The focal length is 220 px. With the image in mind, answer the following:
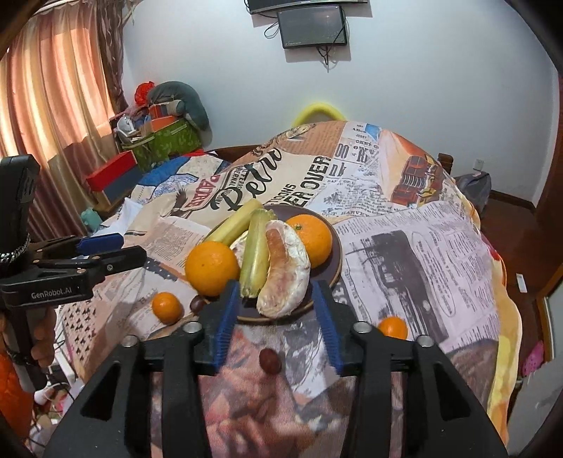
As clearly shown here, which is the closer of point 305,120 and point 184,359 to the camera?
point 184,359

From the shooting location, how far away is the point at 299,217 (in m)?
0.259

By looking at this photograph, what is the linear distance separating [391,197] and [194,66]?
1.721 metres

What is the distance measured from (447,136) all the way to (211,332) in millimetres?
1698

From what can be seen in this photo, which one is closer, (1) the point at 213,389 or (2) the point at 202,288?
(1) the point at 213,389

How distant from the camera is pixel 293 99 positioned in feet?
4.172

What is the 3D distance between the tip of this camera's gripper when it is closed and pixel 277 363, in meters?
0.090

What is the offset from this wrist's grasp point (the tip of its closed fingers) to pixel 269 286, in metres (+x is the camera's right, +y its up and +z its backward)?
(-0.007, -0.017, -0.087)

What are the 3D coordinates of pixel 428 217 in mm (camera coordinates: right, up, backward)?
(263, 29, -308)

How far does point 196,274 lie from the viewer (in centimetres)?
22.1

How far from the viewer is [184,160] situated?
1027 mm

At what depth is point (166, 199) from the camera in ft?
1.471

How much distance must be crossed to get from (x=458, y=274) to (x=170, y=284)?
0.400m

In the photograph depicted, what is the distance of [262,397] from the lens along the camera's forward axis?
0.506 feet

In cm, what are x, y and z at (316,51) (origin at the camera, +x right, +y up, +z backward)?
(25.4, 113.2, -98.3)

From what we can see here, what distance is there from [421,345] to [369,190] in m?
0.383

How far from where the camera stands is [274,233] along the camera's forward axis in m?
0.232

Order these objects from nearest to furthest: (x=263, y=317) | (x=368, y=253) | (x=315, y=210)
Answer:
(x=263, y=317)
(x=368, y=253)
(x=315, y=210)

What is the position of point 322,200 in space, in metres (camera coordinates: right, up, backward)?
(0.087, 0.061, -0.392)

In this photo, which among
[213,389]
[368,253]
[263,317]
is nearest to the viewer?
[213,389]

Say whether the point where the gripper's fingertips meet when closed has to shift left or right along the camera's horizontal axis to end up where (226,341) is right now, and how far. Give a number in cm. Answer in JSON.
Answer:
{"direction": "left", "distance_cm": 2.0}

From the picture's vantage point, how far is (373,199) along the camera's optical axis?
0.372 m

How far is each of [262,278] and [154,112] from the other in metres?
1.718

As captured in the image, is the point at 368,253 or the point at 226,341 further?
the point at 368,253

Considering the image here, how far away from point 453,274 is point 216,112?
5.780 feet

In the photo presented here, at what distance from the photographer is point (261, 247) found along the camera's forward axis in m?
0.242

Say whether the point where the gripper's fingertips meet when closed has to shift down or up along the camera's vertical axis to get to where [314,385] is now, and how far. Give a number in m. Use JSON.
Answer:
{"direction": "down", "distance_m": 0.099}
